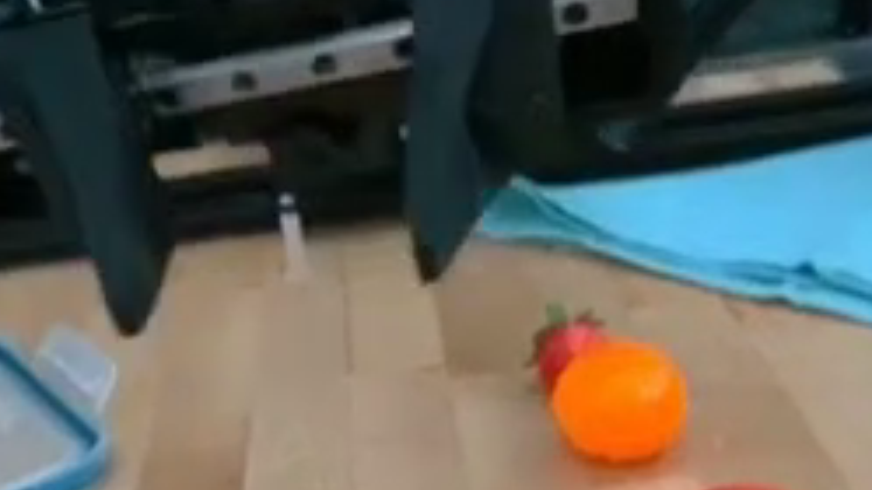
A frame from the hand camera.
[request] gripper aperture needed for the orange toy fruit located at <621, 386>?
1) 0.052 m 2) 0.102 m
[reply] 1
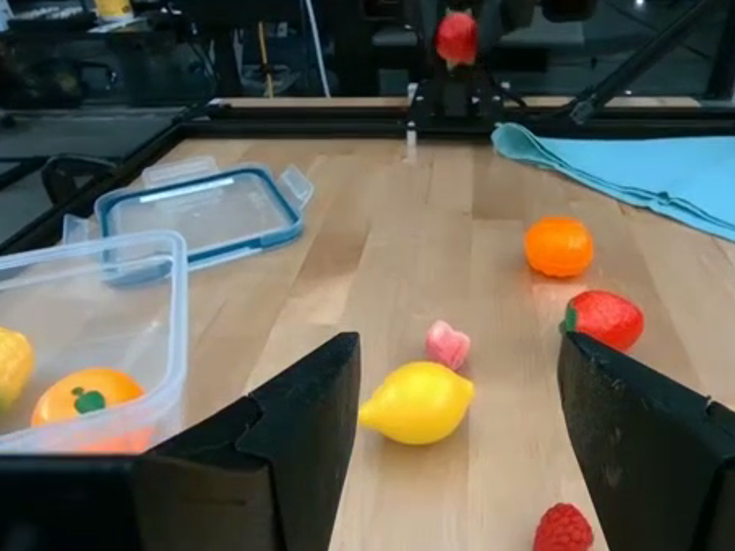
[request] gripper aperture needed for the orange fruit located at <560, 243>?
1) 0.029 m 2) 0.051 m 3) 0.017 m
[reply] 2
